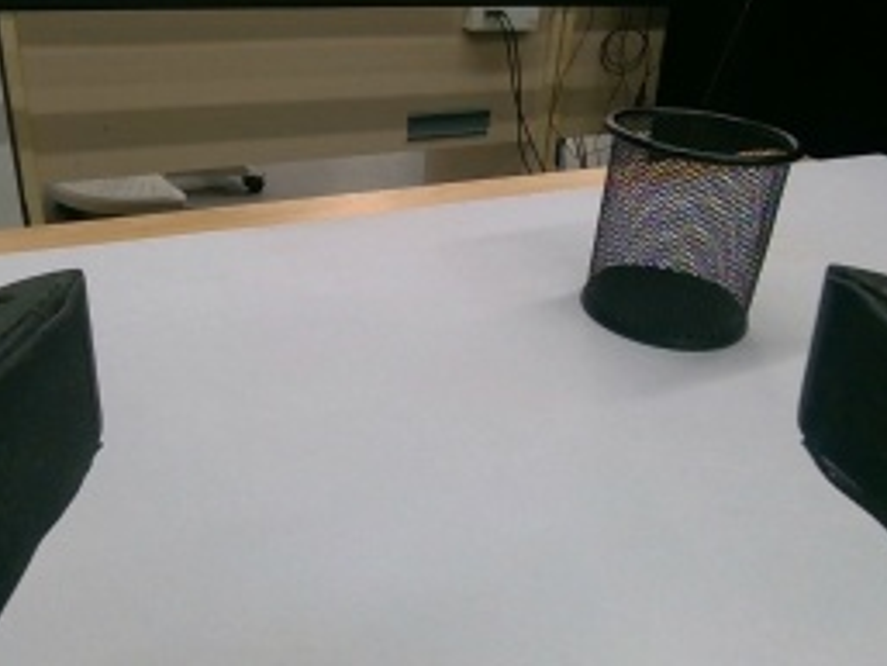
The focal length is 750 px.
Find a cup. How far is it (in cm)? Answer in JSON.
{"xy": [698, 160], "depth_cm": 32.0}
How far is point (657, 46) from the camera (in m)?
1.799
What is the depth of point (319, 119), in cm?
159.1
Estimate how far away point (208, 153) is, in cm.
153.2
